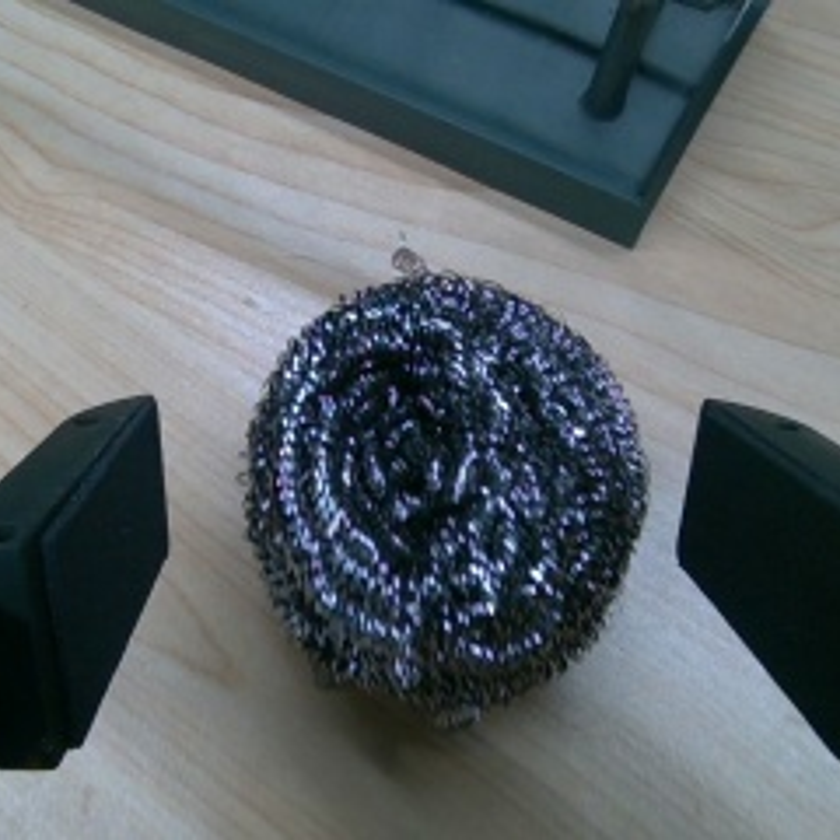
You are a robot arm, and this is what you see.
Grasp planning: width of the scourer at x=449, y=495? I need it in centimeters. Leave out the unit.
6.0
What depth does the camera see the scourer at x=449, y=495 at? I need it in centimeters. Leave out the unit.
10.8
